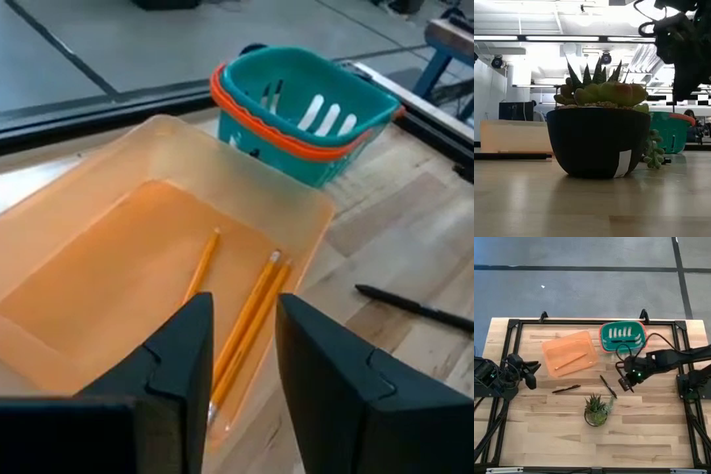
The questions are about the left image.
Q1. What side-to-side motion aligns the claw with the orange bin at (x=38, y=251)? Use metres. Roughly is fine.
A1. left: 0.14m

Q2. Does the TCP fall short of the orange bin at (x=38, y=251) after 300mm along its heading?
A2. no

